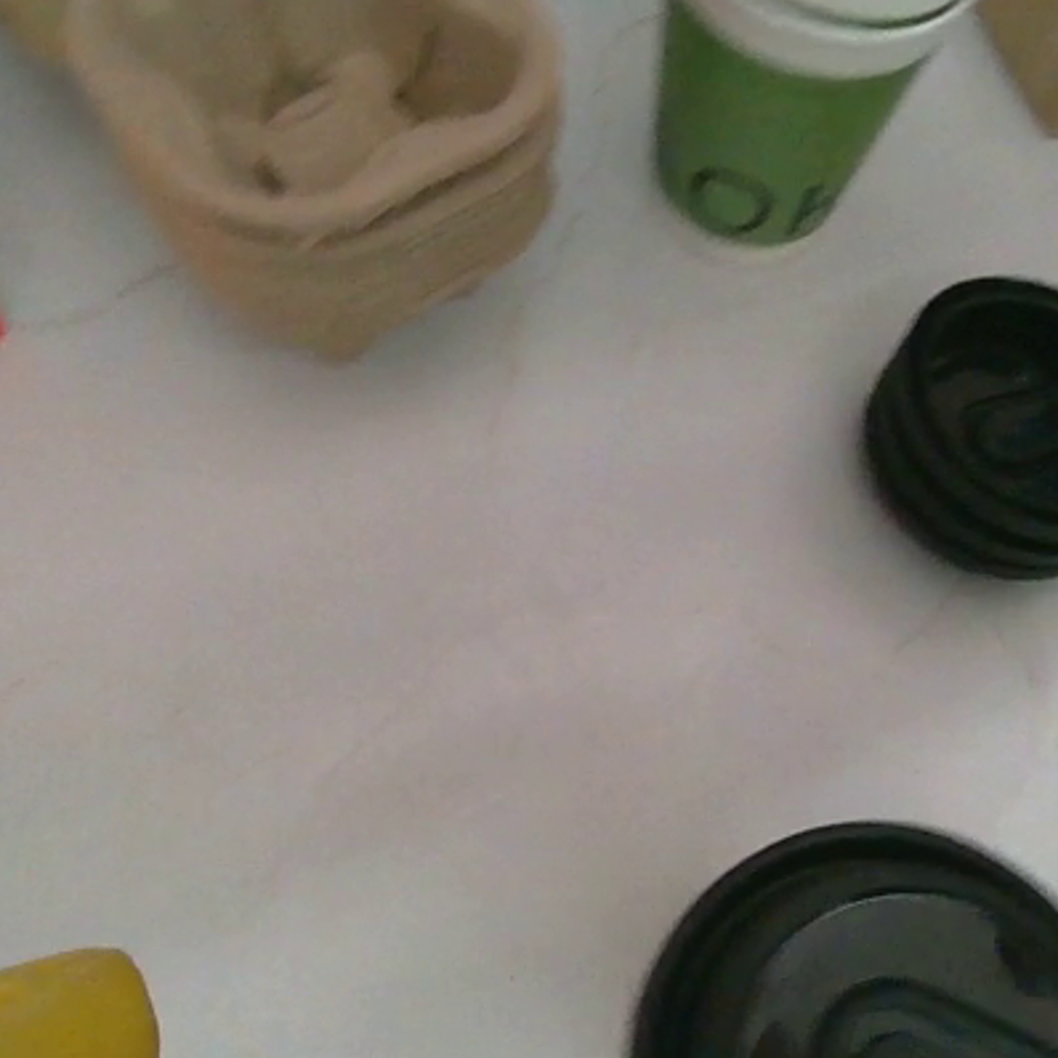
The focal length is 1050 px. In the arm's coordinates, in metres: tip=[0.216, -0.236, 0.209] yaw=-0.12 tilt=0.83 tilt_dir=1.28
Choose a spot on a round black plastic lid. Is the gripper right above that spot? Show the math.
Round black plastic lid: at (891, 1043)
Where the gripper would land: (536, 1008)
Error right in the image ≈ 0.046 m
Error up in the image ≈ -0.006 m
Image right, in the arm's axes = (cos(yaw), sin(yaw)) = (cos(-0.12), sin(-0.12)) = (0.993, -0.120)
Image up, in the arm's axes = (-sin(yaw), cos(yaw)) = (0.120, 0.993)
Move = error right × image right + error up × image up = 0.046 × (0.993, -0.120) + (-0.006) × (0.120, 0.993) = (0.045, -0.011) m
Target = tip + move = (0.216, -0.236) + (0.045, -0.011) = (0.261, -0.247) m
Distance to move = √(0.045² + (-0.011)²) = 0.046 m
Lined up (within 0.02 m)? 0.046 ≥ 0.02, so no
